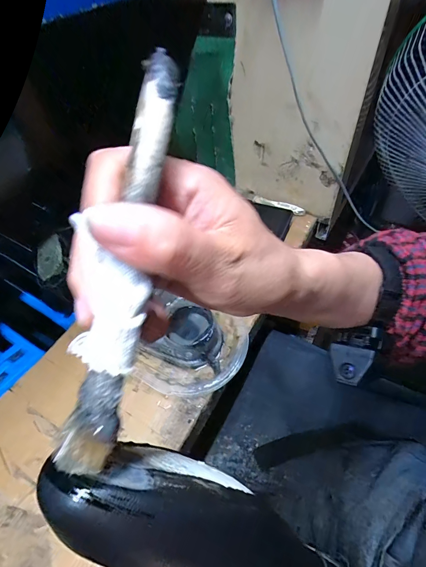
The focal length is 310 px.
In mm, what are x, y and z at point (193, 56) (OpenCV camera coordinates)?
(-29, -348, 474)

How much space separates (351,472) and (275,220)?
401mm

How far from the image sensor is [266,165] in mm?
559

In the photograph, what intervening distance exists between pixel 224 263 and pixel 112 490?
0.097 metres

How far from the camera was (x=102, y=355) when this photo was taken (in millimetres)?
107

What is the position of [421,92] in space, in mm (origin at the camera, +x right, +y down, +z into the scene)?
(285, -261, 422)

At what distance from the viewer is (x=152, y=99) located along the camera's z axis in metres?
0.109

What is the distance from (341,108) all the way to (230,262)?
1.276ft

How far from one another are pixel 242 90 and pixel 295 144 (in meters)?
0.115

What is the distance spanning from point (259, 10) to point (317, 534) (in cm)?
60.8

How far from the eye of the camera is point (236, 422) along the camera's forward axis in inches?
20.23

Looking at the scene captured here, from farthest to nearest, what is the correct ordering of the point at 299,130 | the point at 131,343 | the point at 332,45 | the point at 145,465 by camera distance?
the point at 299,130 > the point at 332,45 > the point at 145,465 > the point at 131,343

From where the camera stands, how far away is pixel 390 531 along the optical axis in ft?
0.880

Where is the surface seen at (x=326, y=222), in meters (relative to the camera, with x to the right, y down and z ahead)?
(0.213, -0.114, 0.579)

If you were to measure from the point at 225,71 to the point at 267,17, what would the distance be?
0.346 ft

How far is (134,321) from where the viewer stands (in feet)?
0.362

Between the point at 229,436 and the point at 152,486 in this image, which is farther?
the point at 229,436

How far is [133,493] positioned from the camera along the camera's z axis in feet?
0.391

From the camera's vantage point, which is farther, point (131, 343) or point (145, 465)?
point (145, 465)

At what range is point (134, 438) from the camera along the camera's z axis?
352 millimetres

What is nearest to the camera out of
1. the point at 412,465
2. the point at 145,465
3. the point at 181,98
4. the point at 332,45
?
the point at 145,465

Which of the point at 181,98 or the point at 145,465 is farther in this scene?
the point at 181,98

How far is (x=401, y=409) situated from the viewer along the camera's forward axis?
16.40 inches
